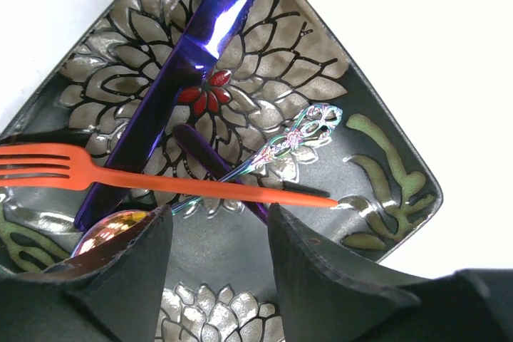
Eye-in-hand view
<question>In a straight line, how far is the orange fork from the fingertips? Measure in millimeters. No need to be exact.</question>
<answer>82</answer>
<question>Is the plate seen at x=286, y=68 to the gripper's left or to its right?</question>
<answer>right</answer>
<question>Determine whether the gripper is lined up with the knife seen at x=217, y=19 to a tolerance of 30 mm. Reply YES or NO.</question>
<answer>NO</answer>
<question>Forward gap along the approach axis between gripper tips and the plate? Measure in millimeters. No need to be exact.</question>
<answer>54</answer>
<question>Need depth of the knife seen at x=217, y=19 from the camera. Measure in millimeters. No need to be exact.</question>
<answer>132</answer>
